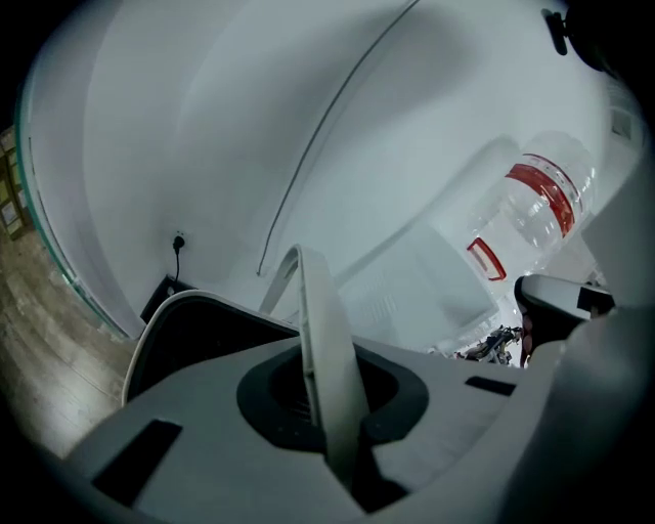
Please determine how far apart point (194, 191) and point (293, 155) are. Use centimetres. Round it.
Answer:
26 cm
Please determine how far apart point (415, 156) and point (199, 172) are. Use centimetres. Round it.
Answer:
48 cm
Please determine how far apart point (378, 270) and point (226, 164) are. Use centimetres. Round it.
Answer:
46 cm
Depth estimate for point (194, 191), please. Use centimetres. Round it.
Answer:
29 cm
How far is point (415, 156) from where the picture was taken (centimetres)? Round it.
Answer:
27 cm
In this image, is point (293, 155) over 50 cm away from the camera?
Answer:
No
